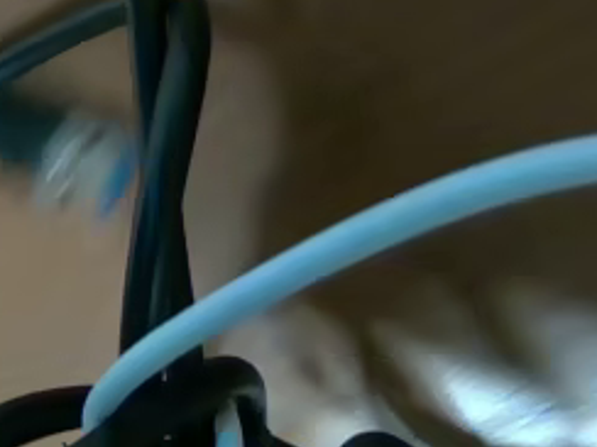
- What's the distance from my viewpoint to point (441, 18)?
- 11.4 cm.
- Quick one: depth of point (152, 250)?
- 10.0 cm.
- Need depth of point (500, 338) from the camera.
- 12.0 cm.
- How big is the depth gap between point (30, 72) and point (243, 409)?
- 4.2 cm.
